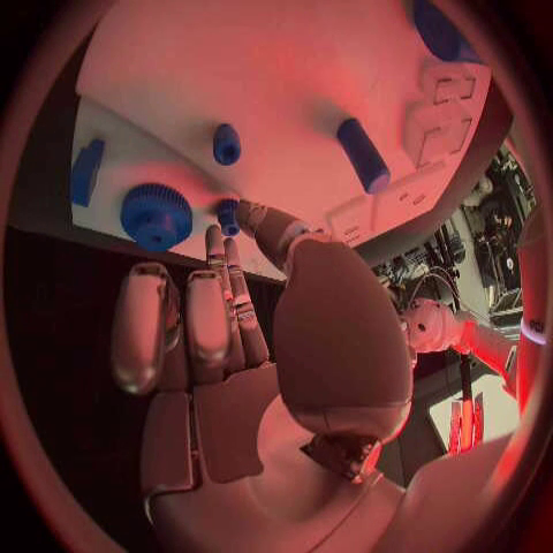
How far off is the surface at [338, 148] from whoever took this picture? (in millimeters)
85
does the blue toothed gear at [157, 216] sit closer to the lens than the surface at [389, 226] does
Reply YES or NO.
YES
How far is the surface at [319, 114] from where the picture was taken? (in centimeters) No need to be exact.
6
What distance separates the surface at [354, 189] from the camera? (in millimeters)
137
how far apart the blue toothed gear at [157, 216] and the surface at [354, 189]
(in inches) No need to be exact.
7
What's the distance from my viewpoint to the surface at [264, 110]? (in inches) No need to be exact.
2
